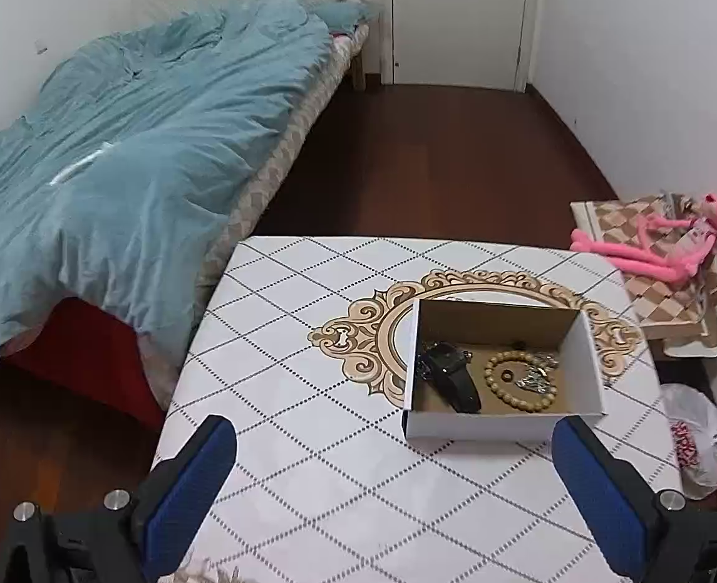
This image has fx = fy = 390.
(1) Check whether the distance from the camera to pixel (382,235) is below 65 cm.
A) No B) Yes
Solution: A)
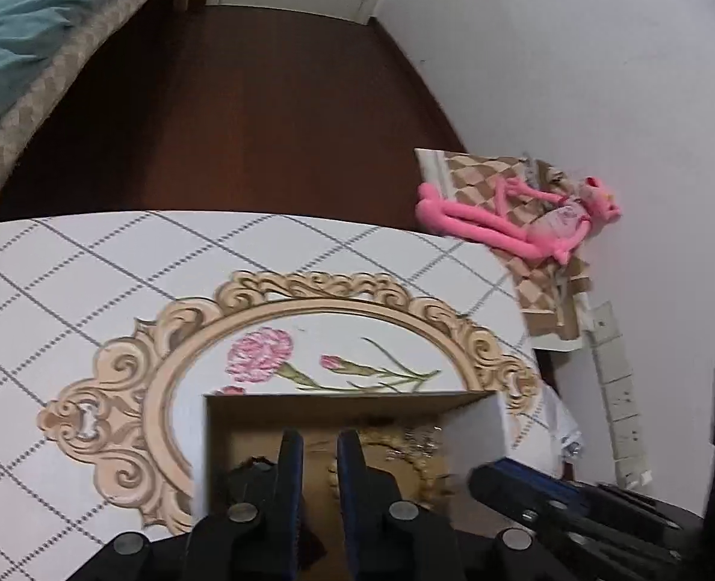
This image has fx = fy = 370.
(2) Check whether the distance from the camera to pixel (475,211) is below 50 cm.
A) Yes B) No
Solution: B)
